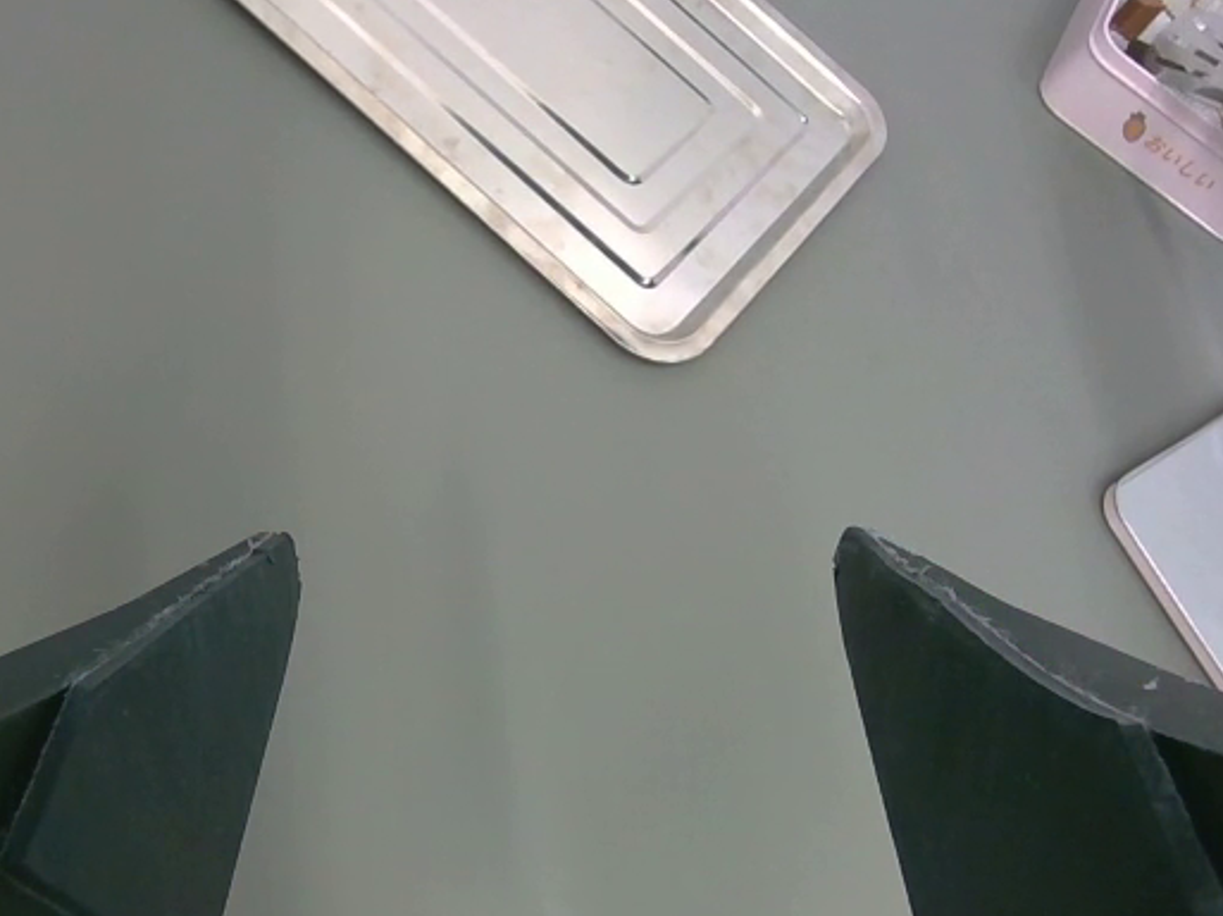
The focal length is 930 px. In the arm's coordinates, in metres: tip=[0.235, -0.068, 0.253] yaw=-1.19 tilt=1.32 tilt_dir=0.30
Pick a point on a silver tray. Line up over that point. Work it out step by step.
Silver tray: pixel (511, 13)
Where the gripper would land: (385, 732)
Error right in the picture ≈ 0.037 m
Error up in the picture ≈ 0.381 m
Picture right, in the arm's axes = (cos(yaw), sin(yaw)) = (cos(-1.19), sin(-1.19)) = (0.372, -0.928)
Picture up, in the arm's axes = (-sin(yaw), cos(yaw)) = (0.928, 0.372)
Move = error right * picture right + error up * picture up = 0.037 * (0.372, -0.928) + 0.381 * (0.928, 0.372) = (0.367, 0.107) m
Goal = tip + move = (0.235, -0.068) + (0.367, 0.107) = (0.602, 0.039) m
Length of the move = sqrt(0.367^2 + 0.107^2) = 0.382 m
Lined up already (within 0.02 m)? 0.382 >= 0.02, so no
